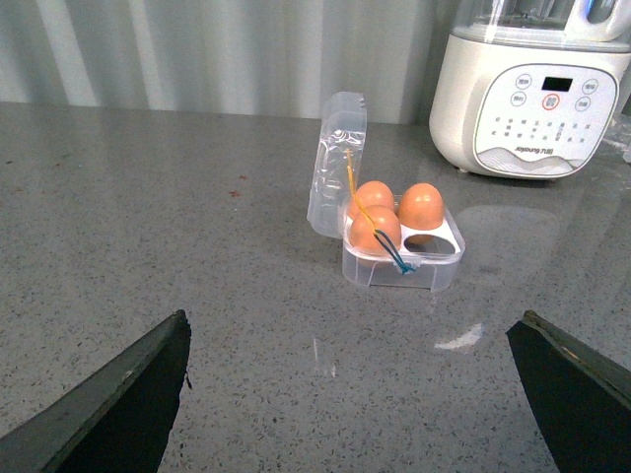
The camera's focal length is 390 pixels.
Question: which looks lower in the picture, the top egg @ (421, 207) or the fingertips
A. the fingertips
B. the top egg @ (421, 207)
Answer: A.

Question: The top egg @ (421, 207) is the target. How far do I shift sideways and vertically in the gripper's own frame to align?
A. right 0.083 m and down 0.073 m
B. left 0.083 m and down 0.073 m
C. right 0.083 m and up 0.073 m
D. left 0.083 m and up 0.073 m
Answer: A.

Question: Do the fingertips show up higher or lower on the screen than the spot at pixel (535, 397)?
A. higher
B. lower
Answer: A.

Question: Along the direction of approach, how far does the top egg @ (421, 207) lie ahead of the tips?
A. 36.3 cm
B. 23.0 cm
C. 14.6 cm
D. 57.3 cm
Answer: B.

